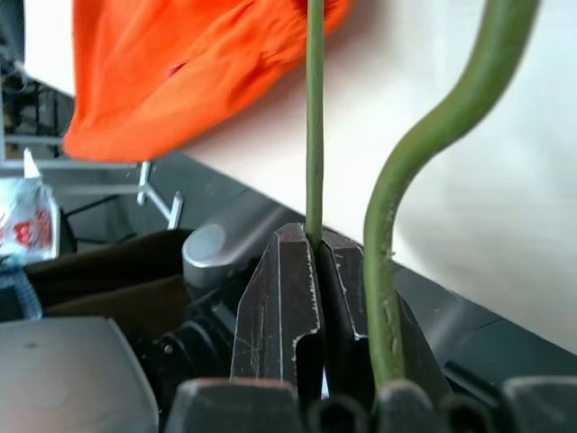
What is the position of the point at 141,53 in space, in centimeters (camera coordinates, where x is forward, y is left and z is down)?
(25.8, 10.5, -11.9)

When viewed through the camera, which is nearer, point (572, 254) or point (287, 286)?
point (287, 286)

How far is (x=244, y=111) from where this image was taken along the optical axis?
0.187m

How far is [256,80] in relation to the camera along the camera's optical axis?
6.48 inches

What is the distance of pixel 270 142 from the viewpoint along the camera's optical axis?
170 mm

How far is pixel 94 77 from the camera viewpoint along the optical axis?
30.4 cm

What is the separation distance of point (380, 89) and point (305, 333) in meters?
0.101

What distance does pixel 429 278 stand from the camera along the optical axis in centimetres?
12.5

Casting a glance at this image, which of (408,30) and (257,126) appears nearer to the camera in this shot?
(408,30)

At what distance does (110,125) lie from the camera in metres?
0.284

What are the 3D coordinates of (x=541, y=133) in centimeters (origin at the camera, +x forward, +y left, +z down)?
(9.8, -7.2, -2.3)

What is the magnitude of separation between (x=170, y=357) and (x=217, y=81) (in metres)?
0.242

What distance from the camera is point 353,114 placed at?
135 millimetres

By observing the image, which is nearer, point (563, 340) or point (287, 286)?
point (287, 286)

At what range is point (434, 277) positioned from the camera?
0.124m

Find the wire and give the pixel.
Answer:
[313, 117]

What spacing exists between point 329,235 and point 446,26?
8.2cm
